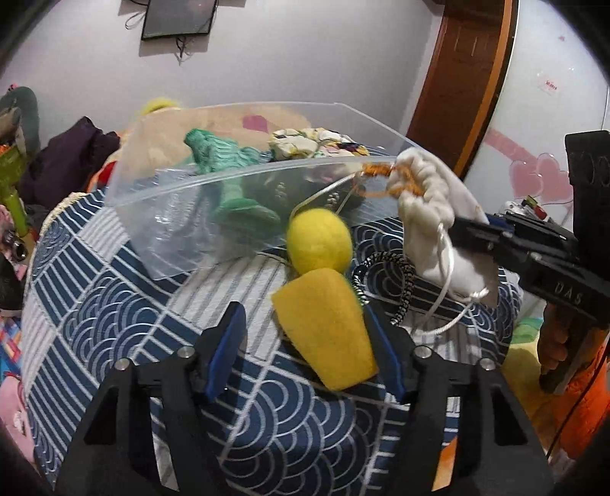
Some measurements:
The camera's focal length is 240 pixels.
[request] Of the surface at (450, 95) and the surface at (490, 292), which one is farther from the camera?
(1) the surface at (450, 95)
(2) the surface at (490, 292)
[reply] (1) the surface at (450, 95)
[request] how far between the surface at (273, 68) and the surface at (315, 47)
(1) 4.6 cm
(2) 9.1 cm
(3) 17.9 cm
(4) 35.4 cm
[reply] (4) 35.4 cm
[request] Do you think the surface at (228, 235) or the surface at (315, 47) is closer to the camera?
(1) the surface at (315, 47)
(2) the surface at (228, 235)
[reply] (2) the surface at (228, 235)
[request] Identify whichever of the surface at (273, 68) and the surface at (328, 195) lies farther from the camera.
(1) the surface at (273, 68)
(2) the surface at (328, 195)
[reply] (1) the surface at (273, 68)
